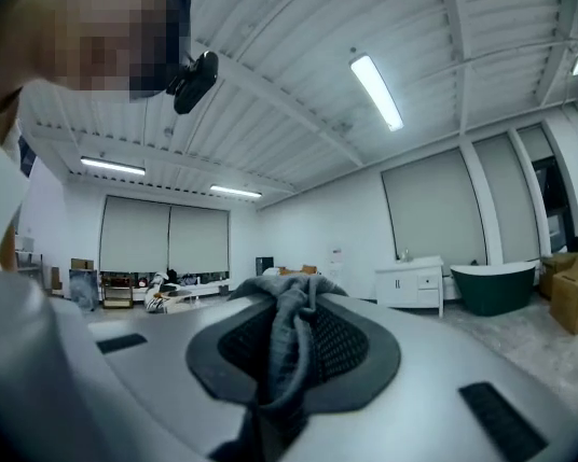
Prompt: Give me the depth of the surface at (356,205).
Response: It's roughly 10.2 ft from the lens.

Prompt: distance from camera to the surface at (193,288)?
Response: I'd estimate 12.8 ft.

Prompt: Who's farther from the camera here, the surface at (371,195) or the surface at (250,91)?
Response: My answer is the surface at (371,195).

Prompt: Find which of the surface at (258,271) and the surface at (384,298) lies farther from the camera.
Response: That would be the surface at (258,271).

